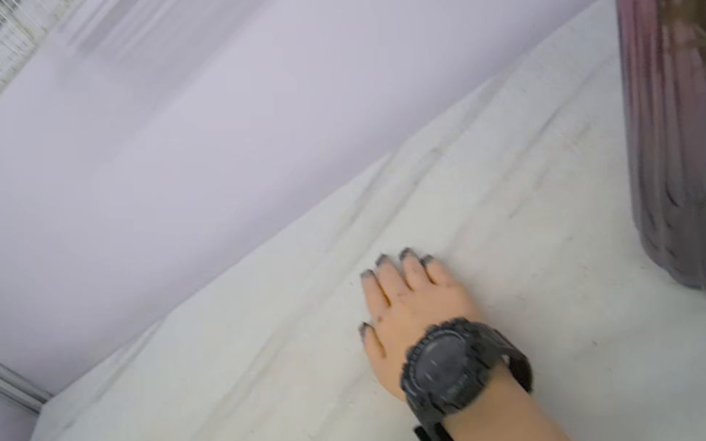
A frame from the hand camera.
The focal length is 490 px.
The camera is separated from point x=151, y=91 by 20.9 inches.
Of the black watch at pixel x=448, y=374 and point x=252, y=322, the one nearer the lens is the black watch at pixel x=448, y=374.
Between point x=454, y=147 and point x=497, y=369, the lens is nearest to point x=497, y=369.
As for point x=437, y=204 and point x=652, y=368, the farther away is point x=437, y=204.
The distance from the camera to point x=670, y=172 comes out to 10.6 inches.
Measured in 3D, the distance from the black watch at pixel x=448, y=374 to point x=652, y=368 is 4.2 inches.
